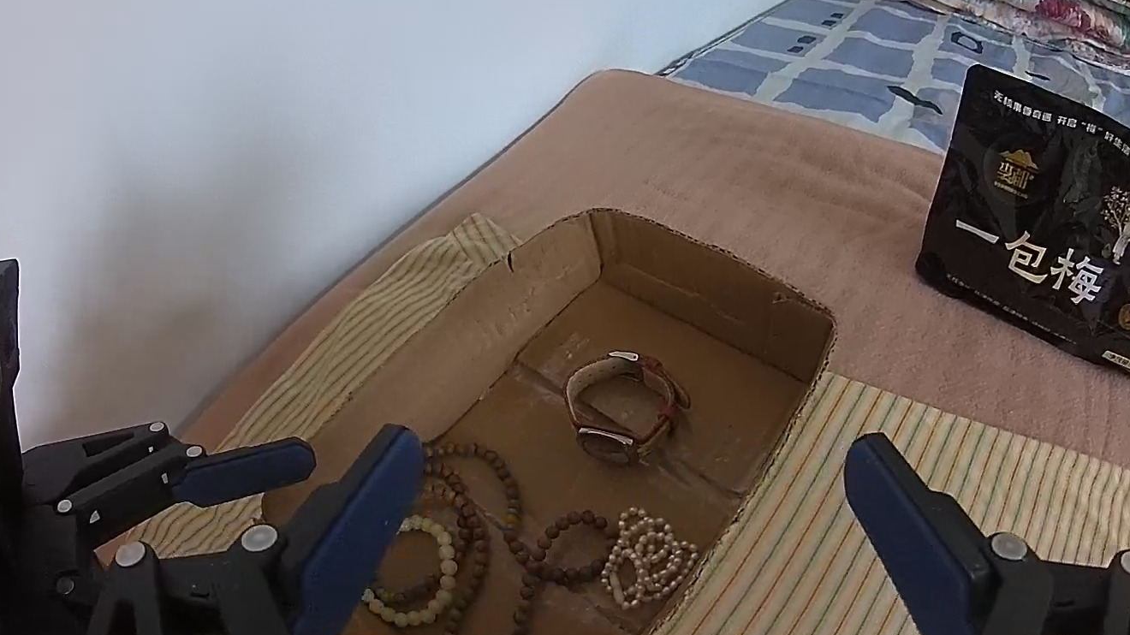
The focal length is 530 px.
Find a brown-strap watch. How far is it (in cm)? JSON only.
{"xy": [603, 437], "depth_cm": 24.4}
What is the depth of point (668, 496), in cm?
23.9
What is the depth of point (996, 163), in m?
0.253
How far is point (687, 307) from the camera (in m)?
0.305
